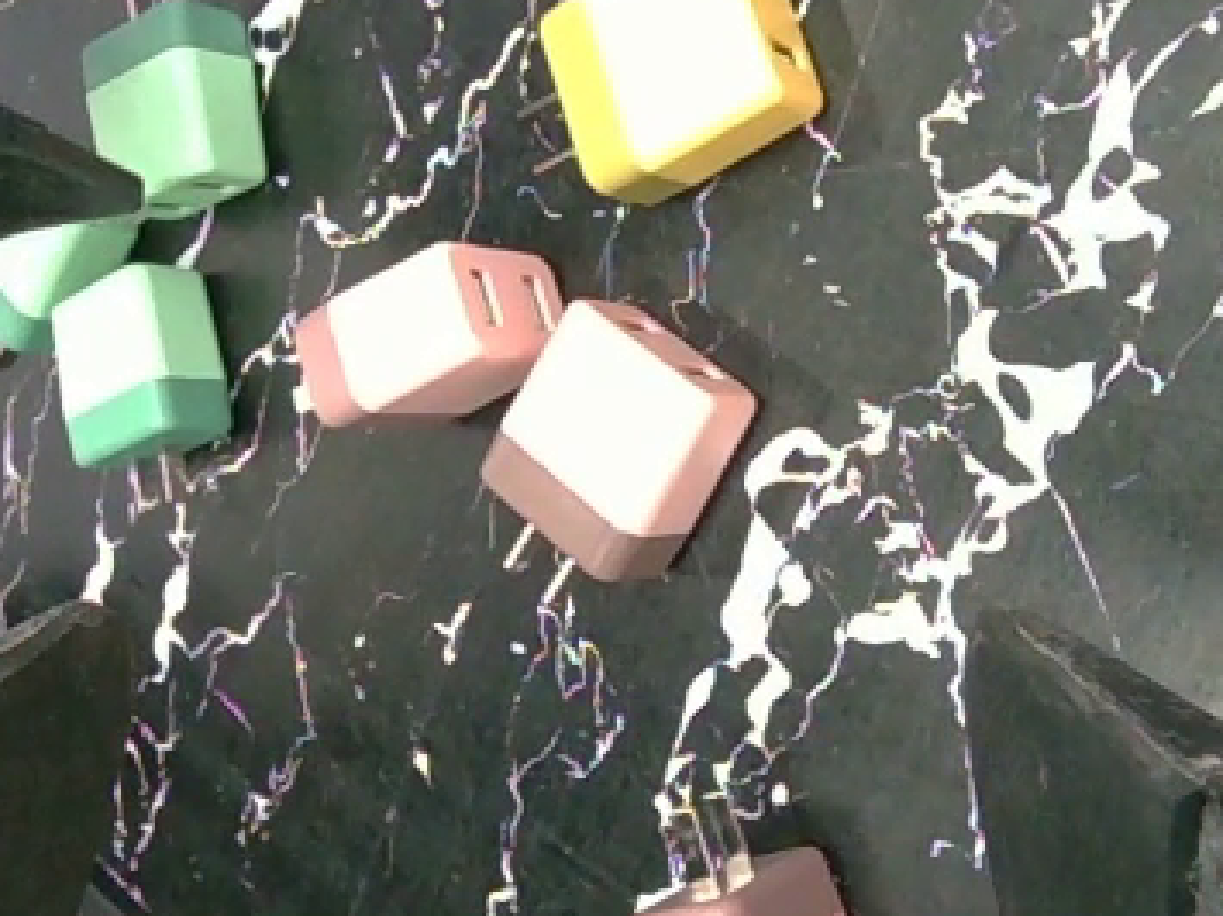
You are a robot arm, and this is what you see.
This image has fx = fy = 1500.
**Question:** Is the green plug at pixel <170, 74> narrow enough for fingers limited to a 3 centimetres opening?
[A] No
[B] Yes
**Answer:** A

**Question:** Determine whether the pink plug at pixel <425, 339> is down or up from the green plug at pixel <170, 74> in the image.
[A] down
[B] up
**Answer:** A

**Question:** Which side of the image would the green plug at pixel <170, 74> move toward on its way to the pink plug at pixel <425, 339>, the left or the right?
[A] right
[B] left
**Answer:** A

